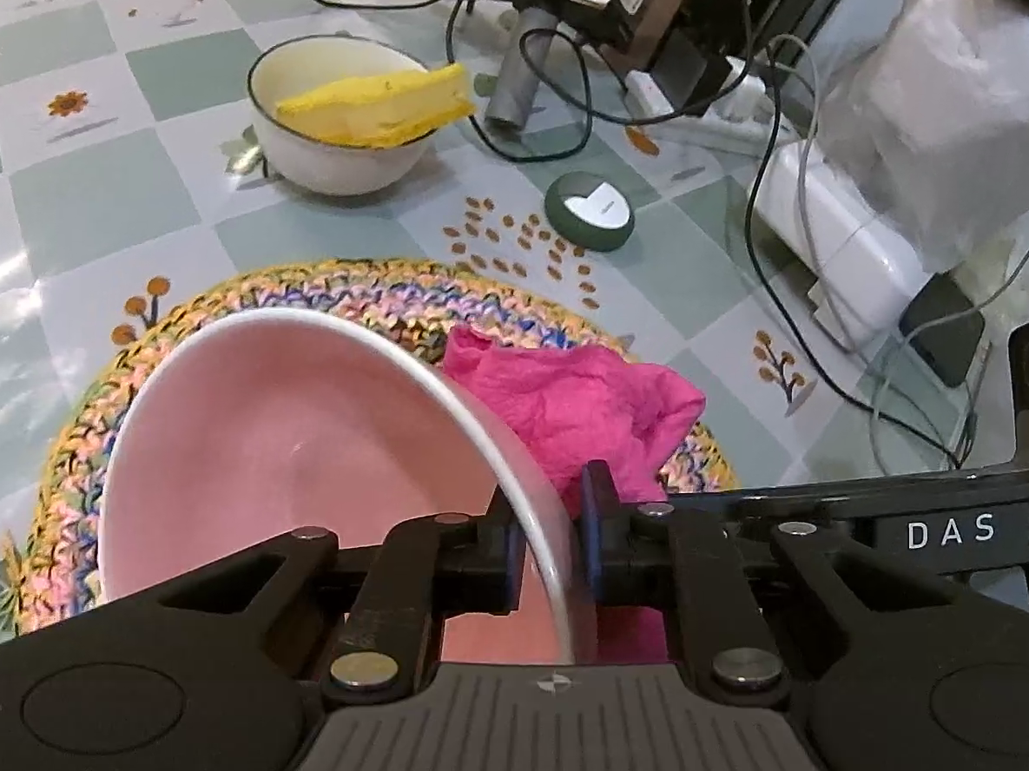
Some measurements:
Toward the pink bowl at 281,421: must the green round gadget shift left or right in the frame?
left
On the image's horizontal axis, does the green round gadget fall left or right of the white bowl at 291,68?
right
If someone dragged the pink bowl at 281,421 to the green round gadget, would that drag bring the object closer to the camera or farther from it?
farther
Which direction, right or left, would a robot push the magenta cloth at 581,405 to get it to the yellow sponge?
left
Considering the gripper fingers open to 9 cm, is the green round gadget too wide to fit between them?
no
